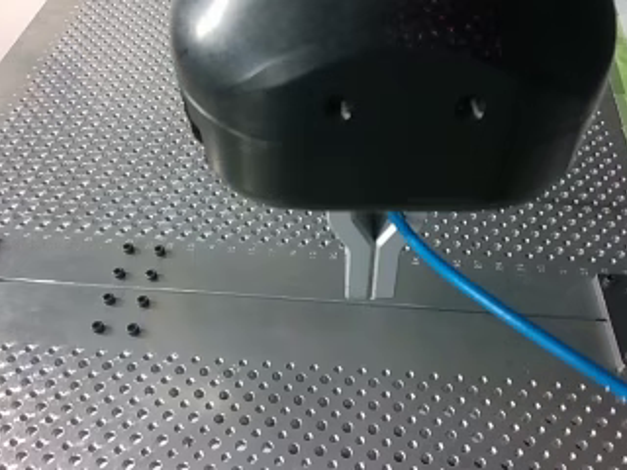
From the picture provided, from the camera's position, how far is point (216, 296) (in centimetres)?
54.3

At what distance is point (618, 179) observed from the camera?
65.2 cm

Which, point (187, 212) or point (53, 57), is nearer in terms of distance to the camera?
point (187, 212)

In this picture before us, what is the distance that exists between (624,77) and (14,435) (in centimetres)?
80.2

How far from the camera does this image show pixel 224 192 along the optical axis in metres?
0.635

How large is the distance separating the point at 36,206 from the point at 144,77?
0.793 ft

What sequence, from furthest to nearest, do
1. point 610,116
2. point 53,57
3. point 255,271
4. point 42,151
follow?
1. point 53,57
2. point 610,116
3. point 42,151
4. point 255,271

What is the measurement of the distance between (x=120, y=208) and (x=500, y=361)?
1.309 feet

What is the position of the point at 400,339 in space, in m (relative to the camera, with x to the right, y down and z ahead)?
(0.076, 0.091, 0.512)

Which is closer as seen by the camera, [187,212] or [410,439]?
[410,439]

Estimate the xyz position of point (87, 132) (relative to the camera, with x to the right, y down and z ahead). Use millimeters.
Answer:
(-261, -119, 701)

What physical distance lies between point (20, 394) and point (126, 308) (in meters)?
0.106

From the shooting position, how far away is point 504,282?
55.5 cm

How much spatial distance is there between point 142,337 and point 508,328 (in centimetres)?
31.9

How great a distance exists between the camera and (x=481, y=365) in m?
0.495

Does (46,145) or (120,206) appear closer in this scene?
(120,206)

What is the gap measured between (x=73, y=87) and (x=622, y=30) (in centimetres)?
76.7

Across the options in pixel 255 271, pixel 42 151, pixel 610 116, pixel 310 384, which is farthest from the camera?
pixel 610 116

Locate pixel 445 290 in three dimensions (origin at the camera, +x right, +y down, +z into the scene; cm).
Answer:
(12.3, 5.2, 54.8)

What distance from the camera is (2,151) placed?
676 mm

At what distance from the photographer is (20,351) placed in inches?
19.80

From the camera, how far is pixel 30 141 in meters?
0.687

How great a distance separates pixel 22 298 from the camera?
0.541m
